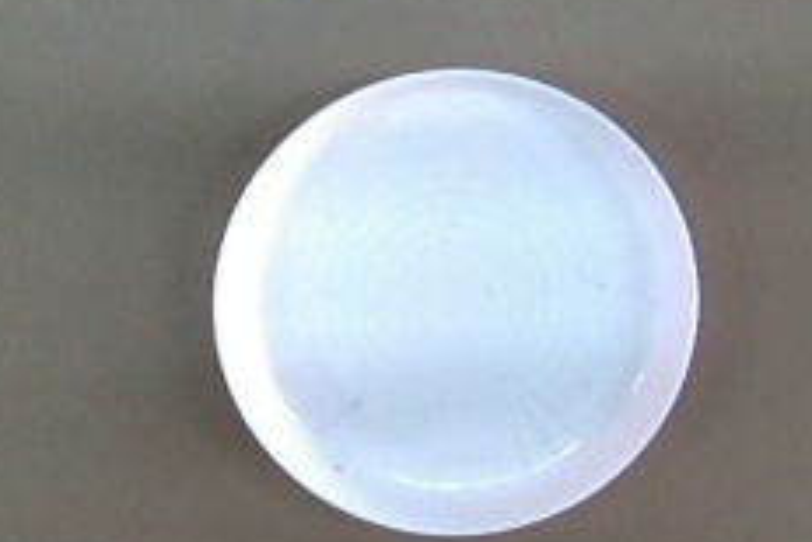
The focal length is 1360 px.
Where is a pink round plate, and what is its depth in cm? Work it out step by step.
Location: (453, 302)
Edges: (215, 304), (698, 304)
Apparent size = 698 − 215 = 483 px
Actual size ≈ 18.6 cm
Depth = focal length × actual size / apparent size = 1360 × 18.6 / 483 = 52.4 cm
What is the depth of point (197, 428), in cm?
54.8
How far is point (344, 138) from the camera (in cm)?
51.0
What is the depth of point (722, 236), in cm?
53.1
